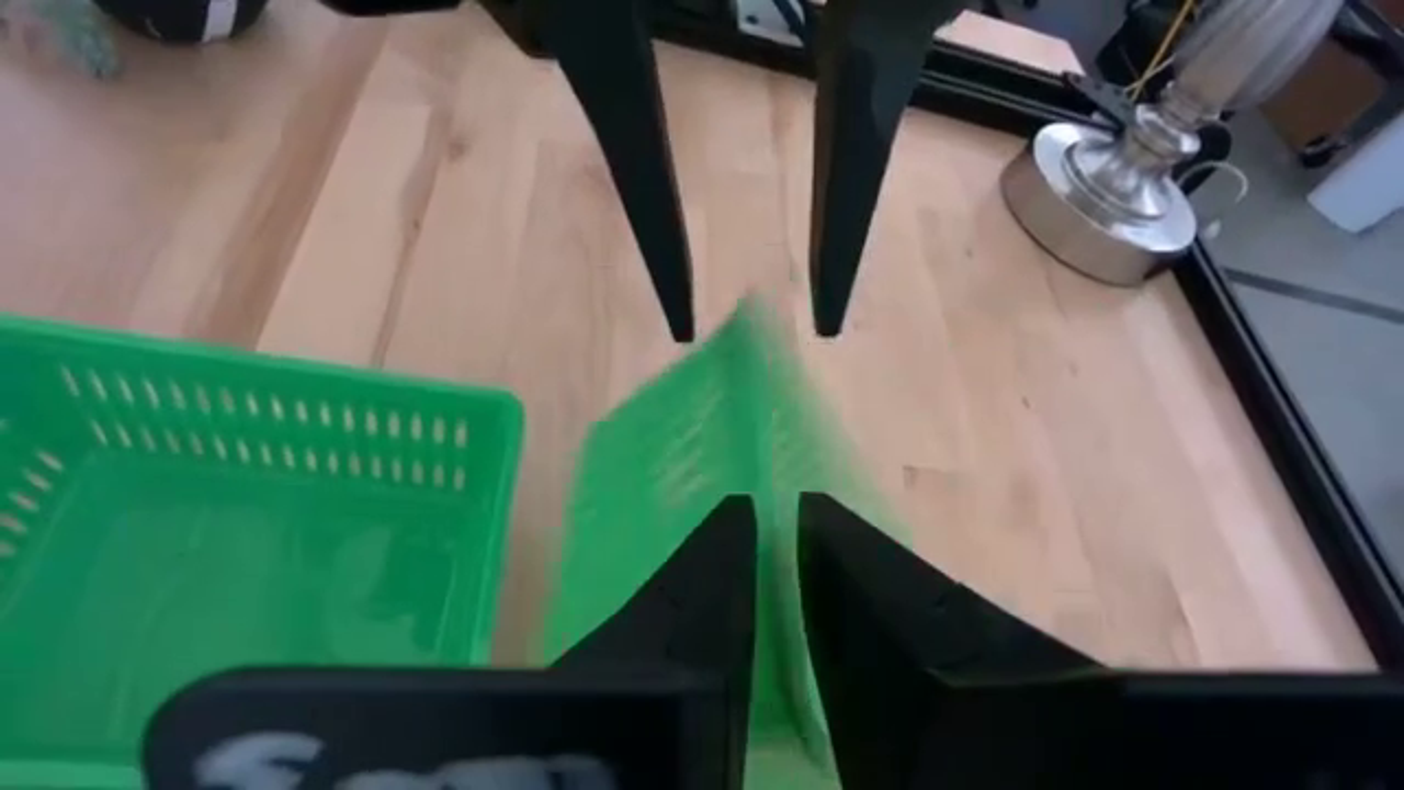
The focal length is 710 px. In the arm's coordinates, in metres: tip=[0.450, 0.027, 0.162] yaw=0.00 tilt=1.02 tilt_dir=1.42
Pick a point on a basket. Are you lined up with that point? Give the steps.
Basket: pixel (255, 501)
Where the gripper would land if lowered vertically: (623, 734)
Offset right in the image ≈ -0.132 m
Offset up in the image ≈ 0.065 m
Image right, in the arm's axes = (cos(yaw), sin(yaw)) = (cos(0.00), sin(0.00)) = (1.000, 0.000)
Image up, in the arm's axes = (-sin(yaw), cos(yaw)) = (0.000, 1.000)
Move = offset right × image right + offset up × image up = -0.132 × (1.000, 0.000) + 0.065 × (0.000, 1.000) = (-0.132, 0.065) m
New position = tip + move = (0.450, 0.027) + (-0.132, 0.065) = (0.318, 0.092) m
Length of the move = √((-0.132)² + 0.065²) = 0.147 m
Lined up (within 0.02 m)? 0.147 ≥ 0.02, so no
